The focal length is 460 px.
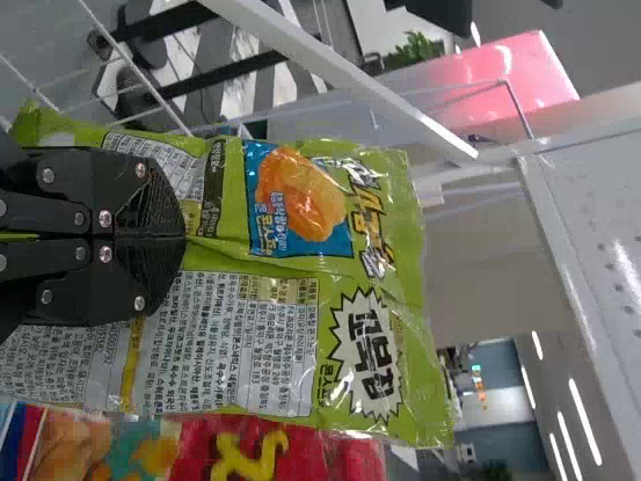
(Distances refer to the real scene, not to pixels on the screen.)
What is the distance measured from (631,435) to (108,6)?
7.836 feet

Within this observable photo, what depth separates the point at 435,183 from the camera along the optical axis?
1.298ft

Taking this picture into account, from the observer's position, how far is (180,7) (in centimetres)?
180.3

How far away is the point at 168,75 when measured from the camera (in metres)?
2.546

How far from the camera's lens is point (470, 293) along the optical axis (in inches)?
70.84

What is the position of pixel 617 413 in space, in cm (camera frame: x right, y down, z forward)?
(17.3, 10.1, 25.9)

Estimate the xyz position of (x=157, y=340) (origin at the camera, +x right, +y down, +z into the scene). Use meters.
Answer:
(-0.054, 0.033, 0.153)

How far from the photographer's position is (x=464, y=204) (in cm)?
167.2

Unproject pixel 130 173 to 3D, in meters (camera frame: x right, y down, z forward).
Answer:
(-0.058, -0.021, 0.141)

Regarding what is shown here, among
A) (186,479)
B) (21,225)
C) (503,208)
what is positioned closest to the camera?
(21,225)

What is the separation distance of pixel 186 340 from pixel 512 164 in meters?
0.321

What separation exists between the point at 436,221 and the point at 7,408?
153.7 centimetres

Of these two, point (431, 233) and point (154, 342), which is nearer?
point (154, 342)

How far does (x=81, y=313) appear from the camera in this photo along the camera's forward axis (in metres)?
0.124

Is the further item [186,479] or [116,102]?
[116,102]

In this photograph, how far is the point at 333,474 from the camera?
258 millimetres

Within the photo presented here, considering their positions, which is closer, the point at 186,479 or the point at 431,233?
the point at 186,479

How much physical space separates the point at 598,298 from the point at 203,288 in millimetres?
263

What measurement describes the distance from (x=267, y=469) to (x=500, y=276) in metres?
1.611

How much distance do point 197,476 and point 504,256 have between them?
153.7 centimetres

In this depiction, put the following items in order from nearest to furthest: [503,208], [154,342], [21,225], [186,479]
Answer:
[21,225], [154,342], [186,479], [503,208]

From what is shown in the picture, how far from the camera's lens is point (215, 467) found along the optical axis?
25.3 centimetres

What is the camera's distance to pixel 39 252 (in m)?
0.110
